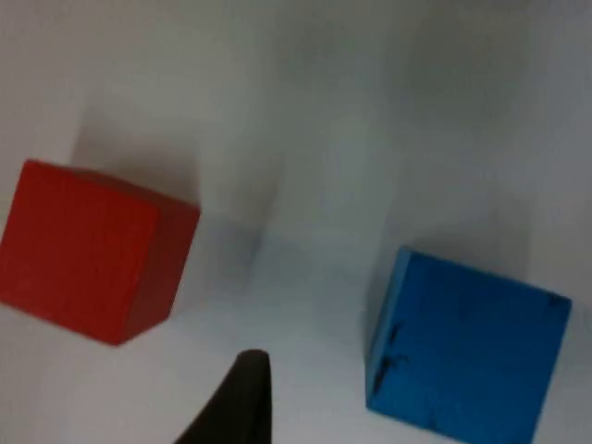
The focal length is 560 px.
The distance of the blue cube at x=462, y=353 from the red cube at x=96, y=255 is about twelve centimetres.
